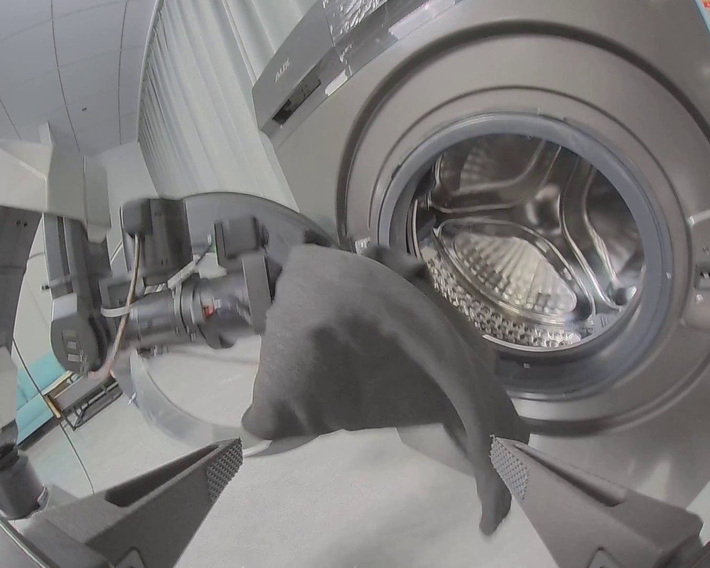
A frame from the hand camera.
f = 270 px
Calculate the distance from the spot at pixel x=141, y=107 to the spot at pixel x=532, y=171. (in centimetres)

448.4cm

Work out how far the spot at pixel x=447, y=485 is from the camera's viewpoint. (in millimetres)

480mm

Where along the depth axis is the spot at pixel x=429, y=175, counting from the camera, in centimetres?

32.3cm

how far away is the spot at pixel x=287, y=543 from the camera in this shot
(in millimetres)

450mm

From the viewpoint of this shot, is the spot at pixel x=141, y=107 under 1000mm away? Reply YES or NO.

NO

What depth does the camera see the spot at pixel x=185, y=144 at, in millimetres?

1995mm

